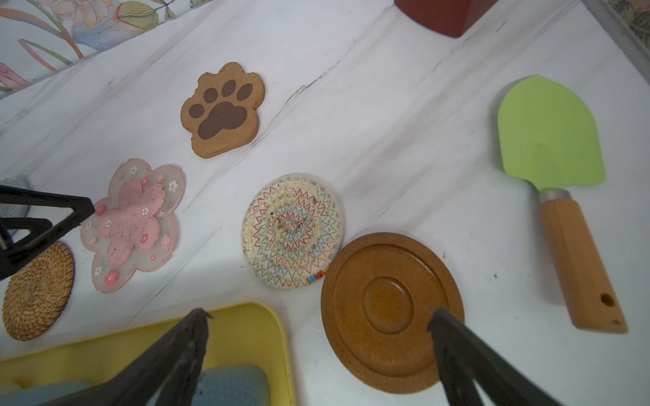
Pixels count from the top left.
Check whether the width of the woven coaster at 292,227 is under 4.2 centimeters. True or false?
False
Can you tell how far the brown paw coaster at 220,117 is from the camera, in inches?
11.2 inches
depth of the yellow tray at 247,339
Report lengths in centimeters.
20.7 centimeters
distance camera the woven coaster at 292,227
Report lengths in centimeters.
22.3 centimeters
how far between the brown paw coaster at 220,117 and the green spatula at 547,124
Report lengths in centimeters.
33.1 centimeters
